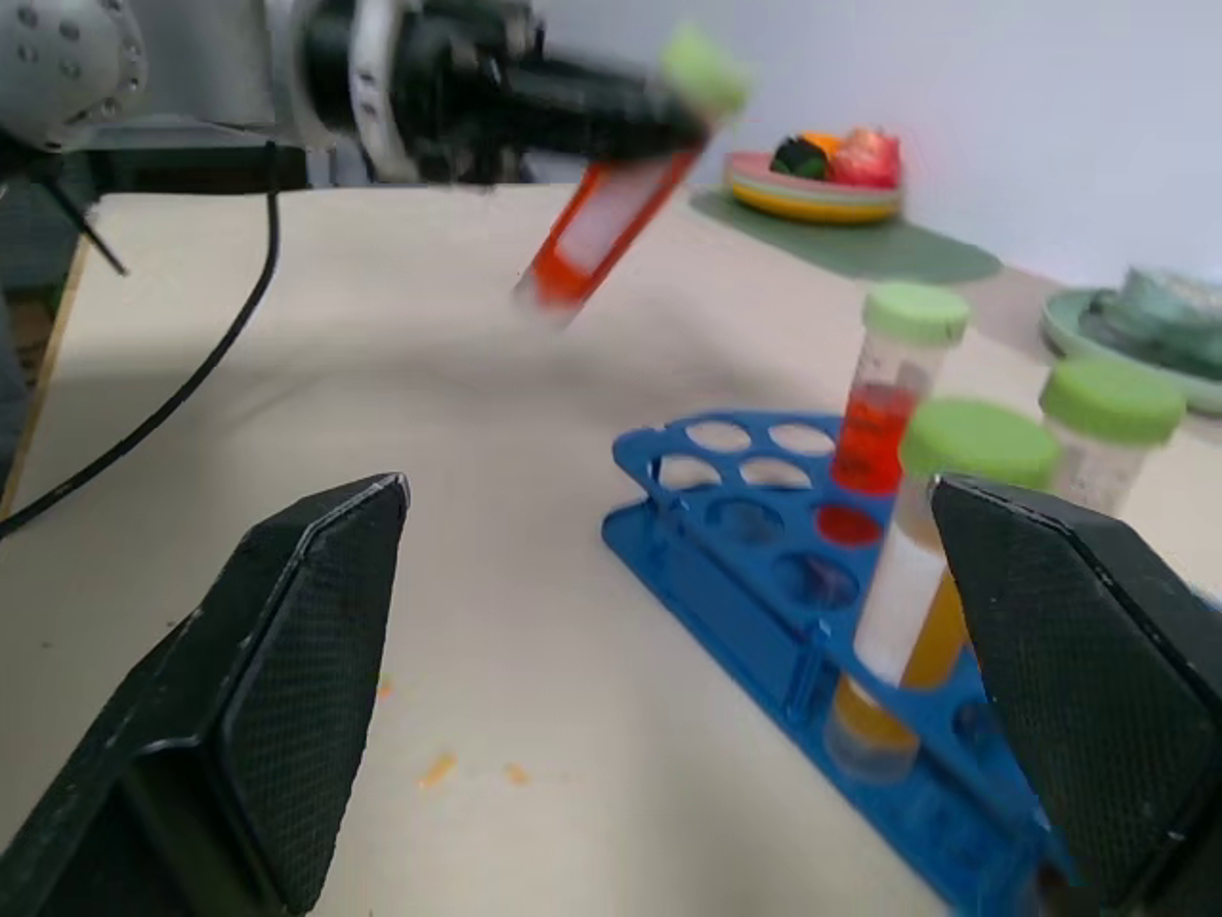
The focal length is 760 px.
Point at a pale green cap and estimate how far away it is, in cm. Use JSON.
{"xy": [913, 314], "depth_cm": 25.0}
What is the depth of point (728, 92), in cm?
25.6
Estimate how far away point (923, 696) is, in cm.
20.4
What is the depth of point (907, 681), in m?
0.20
